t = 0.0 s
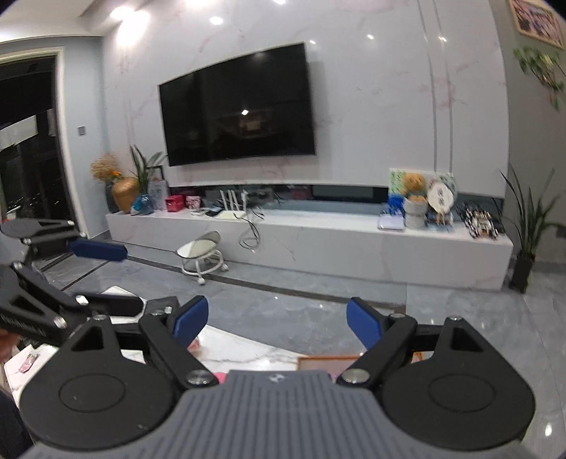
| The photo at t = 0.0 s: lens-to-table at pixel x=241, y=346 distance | 0.60 m |
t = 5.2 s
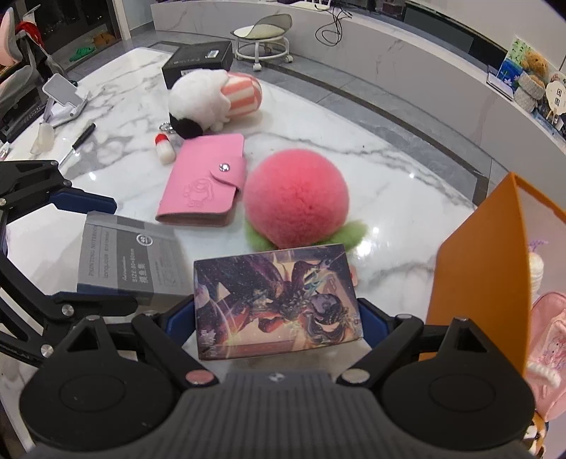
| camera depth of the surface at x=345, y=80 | 1.13 m |
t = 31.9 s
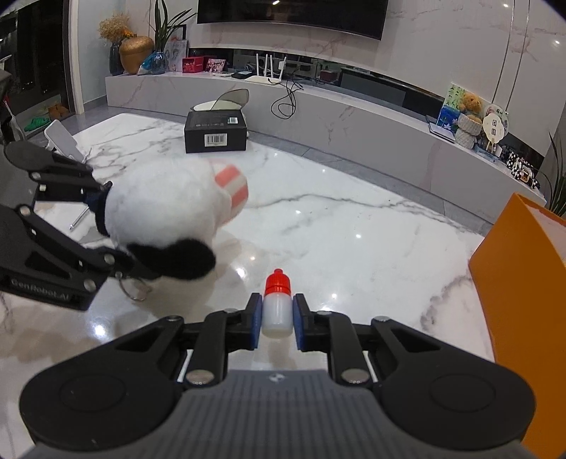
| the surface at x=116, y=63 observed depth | 1.67 m |
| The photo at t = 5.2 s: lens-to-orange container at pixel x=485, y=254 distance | 0.14 m |
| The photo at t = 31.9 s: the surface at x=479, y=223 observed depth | 1.13 m |
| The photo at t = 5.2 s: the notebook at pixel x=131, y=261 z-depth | 0.16 m |
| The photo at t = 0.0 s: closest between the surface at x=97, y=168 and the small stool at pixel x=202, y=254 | The small stool at pixel x=202, y=254 |
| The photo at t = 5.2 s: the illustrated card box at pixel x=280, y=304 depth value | 0.12 m |
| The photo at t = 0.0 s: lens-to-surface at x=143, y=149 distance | 2.18 m |
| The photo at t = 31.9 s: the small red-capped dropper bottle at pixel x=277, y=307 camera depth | 0.14 m |
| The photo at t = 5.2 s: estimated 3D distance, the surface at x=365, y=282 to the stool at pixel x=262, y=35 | 1.32 m |
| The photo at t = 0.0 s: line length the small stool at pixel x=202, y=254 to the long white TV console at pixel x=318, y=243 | 0.72 m |
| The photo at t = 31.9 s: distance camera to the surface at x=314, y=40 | 1.25 m |
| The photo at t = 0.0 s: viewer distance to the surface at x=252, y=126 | 1.58 m |
